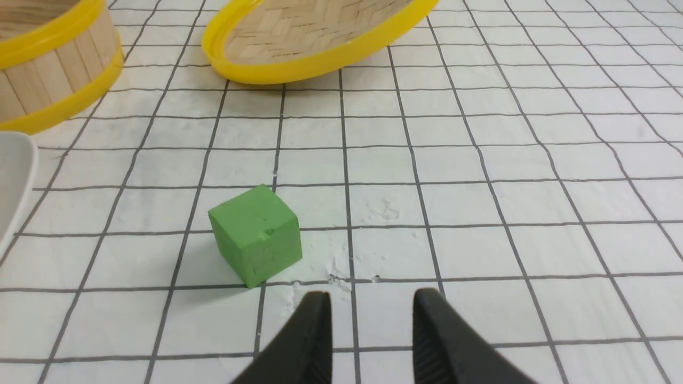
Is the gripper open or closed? The gripper is open.
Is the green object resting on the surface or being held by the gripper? The green object is resting on the surface.
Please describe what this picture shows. The picture shows a green block on a white surface with a dark grid pattern, with two dark gripper fingers at the bottom edge, yellow-rimmed tan containers at the top, and part of a white object at the left edge.
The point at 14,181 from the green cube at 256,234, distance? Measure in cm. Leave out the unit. 16.5
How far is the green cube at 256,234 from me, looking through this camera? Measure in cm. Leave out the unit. 24.2
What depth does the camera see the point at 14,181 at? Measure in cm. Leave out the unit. 29.1
